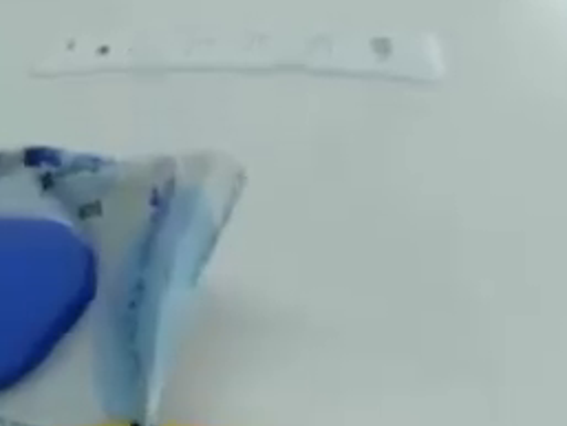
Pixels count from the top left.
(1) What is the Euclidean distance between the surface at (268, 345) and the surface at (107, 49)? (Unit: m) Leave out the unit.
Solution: 0.246
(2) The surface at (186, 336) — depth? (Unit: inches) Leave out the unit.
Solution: 6.8
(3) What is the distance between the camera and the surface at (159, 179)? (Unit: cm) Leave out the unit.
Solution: 14.6
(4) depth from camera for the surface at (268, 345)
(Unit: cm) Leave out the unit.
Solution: 17.3
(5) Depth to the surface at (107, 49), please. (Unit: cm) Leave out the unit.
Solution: 30.7
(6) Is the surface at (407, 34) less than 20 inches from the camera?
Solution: yes
